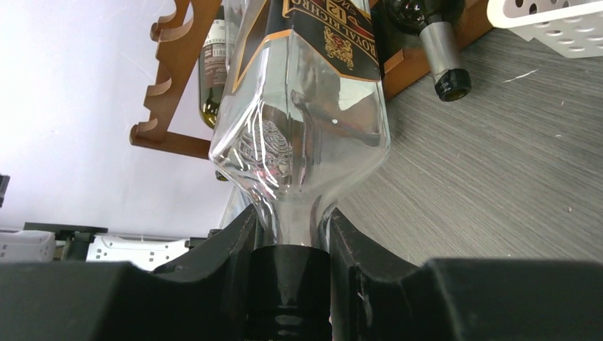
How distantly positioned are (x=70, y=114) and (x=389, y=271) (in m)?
0.728

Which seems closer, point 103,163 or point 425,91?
point 425,91

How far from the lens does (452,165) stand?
296 millimetres

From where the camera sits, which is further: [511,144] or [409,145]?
[409,145]

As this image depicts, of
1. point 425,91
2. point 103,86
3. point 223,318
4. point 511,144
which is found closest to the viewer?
point 223,318

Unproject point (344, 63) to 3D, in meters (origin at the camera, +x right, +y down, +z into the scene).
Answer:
(0.017, -0.042, 0.122)

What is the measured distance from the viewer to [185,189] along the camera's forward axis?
78.4cm

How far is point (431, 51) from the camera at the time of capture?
0.934 feet

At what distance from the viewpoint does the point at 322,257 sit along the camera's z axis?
10.5cm

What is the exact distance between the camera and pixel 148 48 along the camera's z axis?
1.947 feet

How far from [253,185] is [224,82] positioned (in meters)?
0.378

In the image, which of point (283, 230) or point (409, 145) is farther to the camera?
point (409, 145)

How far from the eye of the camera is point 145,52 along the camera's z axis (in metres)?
0.595

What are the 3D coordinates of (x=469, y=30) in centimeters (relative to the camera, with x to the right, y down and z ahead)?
(15.3, -12.8, 28.2)

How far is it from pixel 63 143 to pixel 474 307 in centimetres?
78.5

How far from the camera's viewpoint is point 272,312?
95 mm

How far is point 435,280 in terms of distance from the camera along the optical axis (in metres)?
0.038

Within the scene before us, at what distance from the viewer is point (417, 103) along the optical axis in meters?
0.348

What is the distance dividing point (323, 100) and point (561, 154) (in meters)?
0.213

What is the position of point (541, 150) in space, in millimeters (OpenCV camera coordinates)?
(182, -15, 235)

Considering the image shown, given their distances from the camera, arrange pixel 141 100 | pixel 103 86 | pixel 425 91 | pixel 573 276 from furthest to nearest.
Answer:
pixel 141 100 → pixel 103 86 → pixel 425 91 → pixel 573 276

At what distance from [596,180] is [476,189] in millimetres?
80

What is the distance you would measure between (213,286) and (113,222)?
2.720 ft
